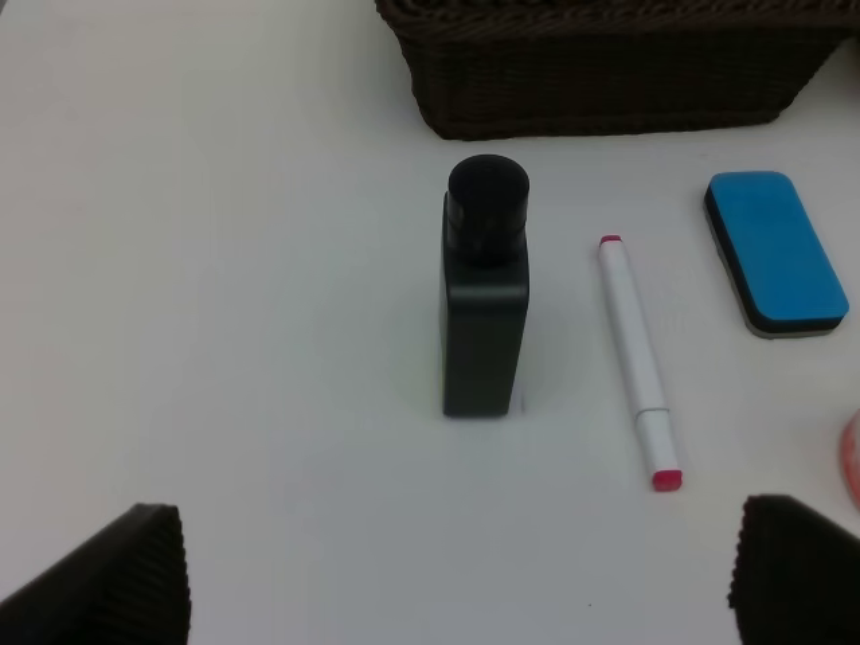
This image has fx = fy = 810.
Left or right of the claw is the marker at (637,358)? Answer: right
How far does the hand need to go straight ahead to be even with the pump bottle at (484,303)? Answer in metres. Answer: roughly 0.207 m
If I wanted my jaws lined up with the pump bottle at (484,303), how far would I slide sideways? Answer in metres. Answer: 0.017 m right
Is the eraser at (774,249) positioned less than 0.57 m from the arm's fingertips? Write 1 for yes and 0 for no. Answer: 1
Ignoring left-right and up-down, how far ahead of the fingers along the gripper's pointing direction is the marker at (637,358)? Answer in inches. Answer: roughly 11.0 in
